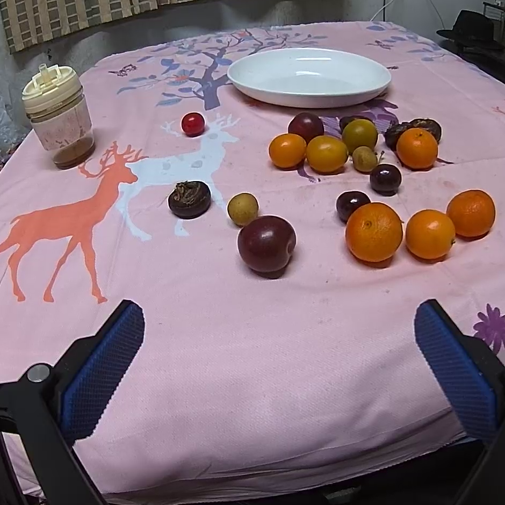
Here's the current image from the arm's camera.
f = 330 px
**Question:** Does the plastic jar sit sideways between the red cherry tomato seen at (x=193, y=123) and the image's right edge?
**Answer:** no

**Question:** Leave the rightmost of the two items and take the other. Which one gets taken, the red cherry tomato seen at (x=193, y=123) or the plastic jar?
**Answer:** the plastic jar

